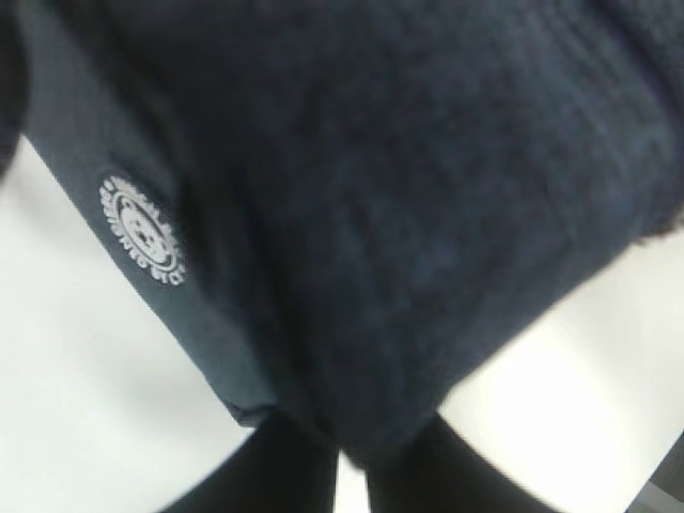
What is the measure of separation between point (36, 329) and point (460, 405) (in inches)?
7.79

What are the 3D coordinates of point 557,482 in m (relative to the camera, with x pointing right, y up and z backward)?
(0.109, -0.123, -0.268)

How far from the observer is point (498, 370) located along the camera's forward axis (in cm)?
27.0

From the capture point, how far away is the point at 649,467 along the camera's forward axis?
0.279 meters

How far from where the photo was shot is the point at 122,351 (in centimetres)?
23.3

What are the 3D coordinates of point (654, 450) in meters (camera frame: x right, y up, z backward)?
(0.167, -0.113, -0.282)

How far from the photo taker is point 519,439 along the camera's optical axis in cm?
26.7

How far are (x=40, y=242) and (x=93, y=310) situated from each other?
0.038m

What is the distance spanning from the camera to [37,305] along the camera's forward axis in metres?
0.229

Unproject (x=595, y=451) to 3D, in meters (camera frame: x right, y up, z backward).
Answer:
(0.131, -0.110, -0.275)

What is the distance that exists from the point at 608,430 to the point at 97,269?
26.6 cm

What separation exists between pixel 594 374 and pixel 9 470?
0.279 metres

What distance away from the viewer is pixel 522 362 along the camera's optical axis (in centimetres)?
27.3

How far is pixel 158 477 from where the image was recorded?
229mm

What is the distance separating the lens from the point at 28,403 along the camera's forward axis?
0.222 m

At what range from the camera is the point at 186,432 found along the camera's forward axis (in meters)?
0.234

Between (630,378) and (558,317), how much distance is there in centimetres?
5.3
